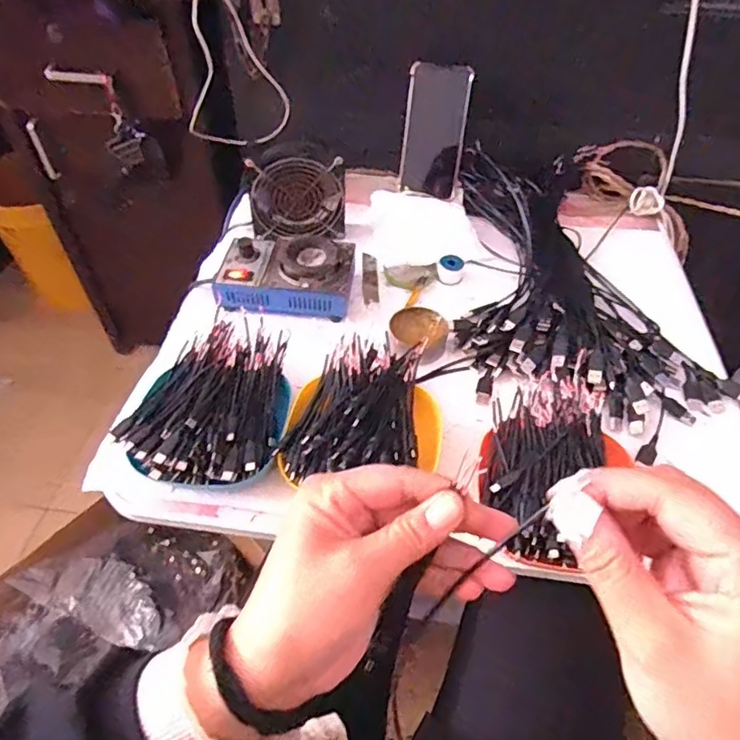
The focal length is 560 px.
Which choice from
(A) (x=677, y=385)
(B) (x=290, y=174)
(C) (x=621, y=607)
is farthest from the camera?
(B) (x=290, y=174)

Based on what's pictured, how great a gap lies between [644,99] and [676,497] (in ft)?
2.341

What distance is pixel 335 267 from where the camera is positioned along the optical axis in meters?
0.621

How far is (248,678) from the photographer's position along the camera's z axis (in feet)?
0.767

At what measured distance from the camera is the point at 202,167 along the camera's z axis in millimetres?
902

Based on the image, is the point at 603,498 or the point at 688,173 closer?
the point at 603,498

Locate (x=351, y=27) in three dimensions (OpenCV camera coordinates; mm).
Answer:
(-23, -441, 721)

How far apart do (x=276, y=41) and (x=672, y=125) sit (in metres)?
0.535

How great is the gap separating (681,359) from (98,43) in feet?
2.761

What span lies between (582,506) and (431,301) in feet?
1.491

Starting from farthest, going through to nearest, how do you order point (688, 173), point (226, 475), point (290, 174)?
point (688, 173) → point (290, 174) → point (226, 475)

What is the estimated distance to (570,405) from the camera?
0.501 m

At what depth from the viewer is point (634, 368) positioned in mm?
564

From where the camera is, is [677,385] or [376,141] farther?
[376,141]

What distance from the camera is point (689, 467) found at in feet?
1.701

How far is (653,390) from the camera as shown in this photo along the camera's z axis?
21.94 inches

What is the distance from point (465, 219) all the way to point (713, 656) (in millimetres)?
628

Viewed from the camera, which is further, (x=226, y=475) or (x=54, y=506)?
(x=54, y=506)

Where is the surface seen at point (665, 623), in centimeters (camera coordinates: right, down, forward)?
(10.7, 9.1, 20.2)

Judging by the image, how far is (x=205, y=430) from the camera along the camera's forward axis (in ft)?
1.535

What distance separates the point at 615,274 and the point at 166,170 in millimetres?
687

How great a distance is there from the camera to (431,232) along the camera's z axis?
727mm

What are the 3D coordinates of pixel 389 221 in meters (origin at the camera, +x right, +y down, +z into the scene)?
(0.026, -0.198, 0.744)
